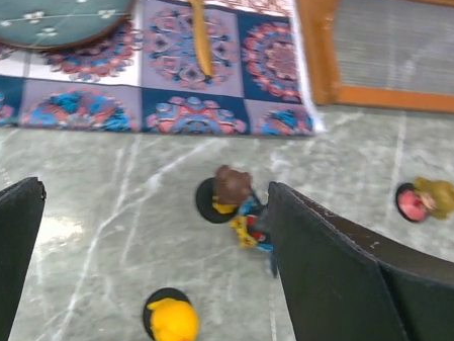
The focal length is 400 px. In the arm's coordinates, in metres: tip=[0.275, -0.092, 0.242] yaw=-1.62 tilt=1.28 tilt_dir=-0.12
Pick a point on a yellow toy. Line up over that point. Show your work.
Yellow toy: at (170, 319)
Where the gripper would land: (103, 256)
Offset right in the picture ≈ 0.050 m
Offset up in the picture ≈ -0.050 m
Picture right, in the arm's axes = (cos(yaw), sin(yaw)) = (cos(-1.62), sin(-1.62)) = (-0.049, -0.999)
Picture up, in the arm's axes = (-sin(yaw), cos(yaw)) = (0.999, -0.049)
Move = offset right * picture right + offset up * picture up = 0.050 * (-0.049, -0.999) + (-0.050) * (0.999, -0.049) = (-0.052, -0.048) m
New position = tip + move = (0.275, -0.092) + (-0.052, -0.048) = (0.223, -0.140) m
Length of the move = sqrt((-0.052)^2 + (-0.048)^2) = 0.071 m
Already lined up (within 0.02 m)? 0.071 >= 0.02, so no
